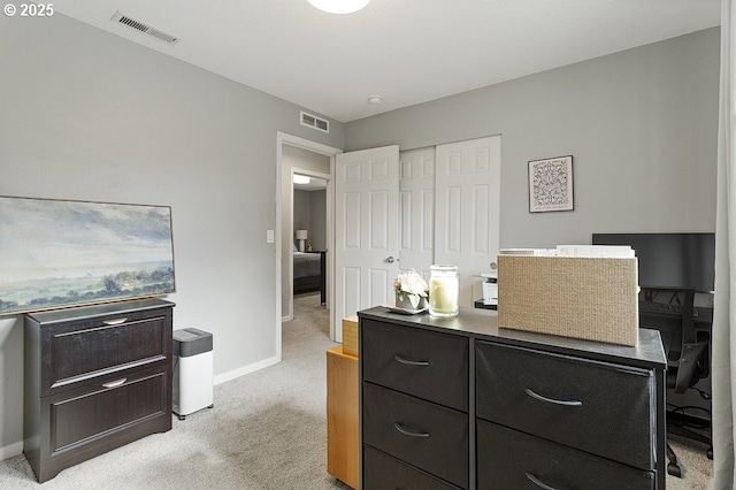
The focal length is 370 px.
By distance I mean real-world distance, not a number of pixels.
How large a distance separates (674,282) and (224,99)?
11.8ft

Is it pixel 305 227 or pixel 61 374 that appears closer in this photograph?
pixel 61 374

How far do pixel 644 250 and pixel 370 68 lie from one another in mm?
2414

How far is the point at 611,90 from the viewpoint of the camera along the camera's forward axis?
2783 mm

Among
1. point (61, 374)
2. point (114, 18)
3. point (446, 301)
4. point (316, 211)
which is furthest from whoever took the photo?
point (316, 211)

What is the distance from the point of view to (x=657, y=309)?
2170 mm

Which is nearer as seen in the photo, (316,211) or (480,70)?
(480,70)

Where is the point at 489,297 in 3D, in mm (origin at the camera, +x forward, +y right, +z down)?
(3066, 998, 430)

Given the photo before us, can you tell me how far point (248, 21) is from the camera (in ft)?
7.66

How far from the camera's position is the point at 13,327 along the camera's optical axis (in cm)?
208

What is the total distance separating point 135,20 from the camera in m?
2.33

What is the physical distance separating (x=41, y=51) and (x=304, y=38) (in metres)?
1.54

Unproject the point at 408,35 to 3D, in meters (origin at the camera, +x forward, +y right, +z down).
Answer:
(2.50, 0.27, -1.41)

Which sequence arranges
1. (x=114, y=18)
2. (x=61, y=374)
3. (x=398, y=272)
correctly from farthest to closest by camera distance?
(x=398, y=272) > (x=114, y=18) > (x=61, y=374)

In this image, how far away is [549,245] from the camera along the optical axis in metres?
3.06

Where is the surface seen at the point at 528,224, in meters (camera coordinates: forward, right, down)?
(3.16, 1.36, -0.17)

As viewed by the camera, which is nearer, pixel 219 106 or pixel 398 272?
pixel 219 106

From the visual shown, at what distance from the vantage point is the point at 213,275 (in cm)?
308

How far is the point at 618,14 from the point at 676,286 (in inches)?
67.0

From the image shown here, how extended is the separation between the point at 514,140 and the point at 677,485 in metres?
2.53

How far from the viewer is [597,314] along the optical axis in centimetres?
107

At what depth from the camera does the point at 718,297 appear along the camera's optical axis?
161cm

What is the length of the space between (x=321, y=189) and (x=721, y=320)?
8612 mm
